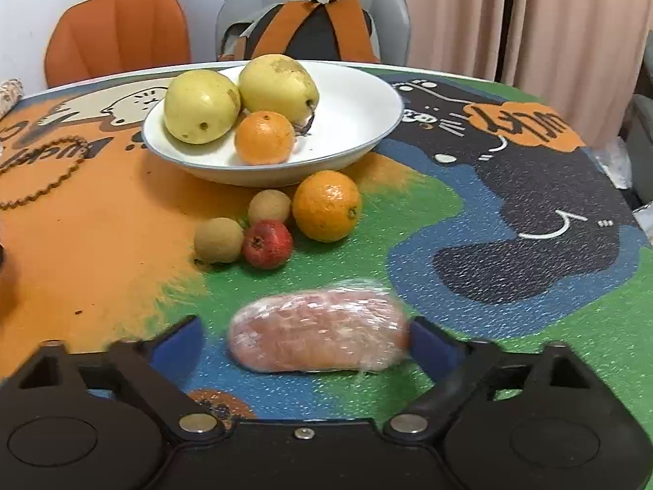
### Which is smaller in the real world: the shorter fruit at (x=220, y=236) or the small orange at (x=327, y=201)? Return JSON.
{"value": "shorter fruit"}

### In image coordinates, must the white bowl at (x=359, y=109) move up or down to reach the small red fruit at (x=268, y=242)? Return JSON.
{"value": "down"}

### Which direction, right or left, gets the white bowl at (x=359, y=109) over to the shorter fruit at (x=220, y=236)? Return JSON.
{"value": "left"}

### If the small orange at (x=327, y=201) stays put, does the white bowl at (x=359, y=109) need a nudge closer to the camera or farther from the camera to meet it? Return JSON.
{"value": "closer"}

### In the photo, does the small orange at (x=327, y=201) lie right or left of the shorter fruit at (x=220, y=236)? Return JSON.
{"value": "right"}

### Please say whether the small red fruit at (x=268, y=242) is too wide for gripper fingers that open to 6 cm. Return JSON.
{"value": false}

